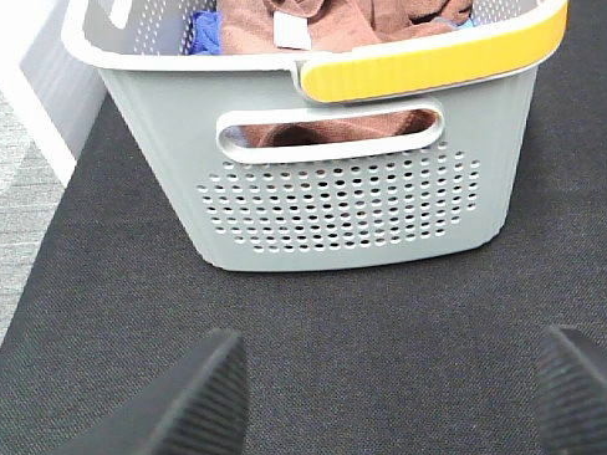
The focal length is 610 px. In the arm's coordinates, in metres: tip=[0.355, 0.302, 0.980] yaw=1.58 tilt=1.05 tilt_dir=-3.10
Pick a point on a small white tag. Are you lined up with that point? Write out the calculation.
Small white tag: pixel (291, 34)
Where the gripper would land if it went straight down: below the image
Offset right in the image ≈ -0.078 m
Offset up in the image ≈ 0.348 m
Image right, in the arm's axes = (cos(yaw), sin(yaw)) = (cos(1.58), sin(1.58)) = (-0.009, 1.000)
Image up, in the arm's axes = (-sin(yaw), cos(yaw)) = (-1.000, -0.009)
Move = offset right * image right + offset up * image up = -0.078 * (-0.009, 1.000) + 0.348 * (-1.000, -0.009) = (-0.347, -0.081) m
New position = tip + move = (0.355, 0.302) + (-0.347, -0.081) = (0.008, 0.221) m
Length of the move = sqrt((-0.347)^2 + (-0.081)^2) = 0.356 m
Lined up (within 0.02 m)? 0.356 >= 0.02, so no
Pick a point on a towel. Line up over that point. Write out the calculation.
Towel: pixel (261, 8)
Where the gripper would land if it went straight down: below the image
Offset right in the image ≈ -0.103 m
Offset up in the image ≈ 0.375 m
Image right, in the arm's axes = (cos(yaw), sin(yaw)) = (cos(1.58), sin(1.58)) = (-0.009, 1.000)
Image up, in the arm's axes = (-sin(yaw), cos(yaw)) = (-1.000, -0.009)
Move = offset right * image right + offset up * image up = -0.103 * (-0.009, 1.000) + 0.375 * (-1.000, -0.009) = (-0.374, -0.106) m
New position = tip + move = (0.355, 0.302) + (-0.374, -0.106) = (-0.019, 0.196) m
Length of the move = sqrt((-0.374)^2 + (-0.106)^2) = 0.389 m
Already lined up (within 0.02 m)? 0.389 >= 0.02, so no
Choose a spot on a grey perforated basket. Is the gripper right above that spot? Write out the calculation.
Grey perforated basket: pixel (355, 208)
Where the gripper would land if it went straight down: below the image
Offset right in the image ≈ -0.026 m
Offset up in the image ≈ 0.192 m
Image right, in the arm's axes = (cos(yaw), sin(yaw)) = (cos(1.58), sin(1.58)) = (-0.009, 1.000)
Image up, in the arm's axes = (-sin(yaw), cos(yaw)) = (-1.000, -0.009)
Move = offset right * image right + offset up * image up = -0.026 * (-0.009, 1.000) + 0.192 * (-1.000, -0.009) = (-0.192, -0.028) m
New position = tip + move = (0.355, 0.302) + (-0.192, -0.028) = (0.163, 0.274) m
Length of the move = sqrt((-0.192)^2 + (-0.028)^2) = 0.194 m
Lined up (within 0.02 m)? 0.194 >= 0.02, so no
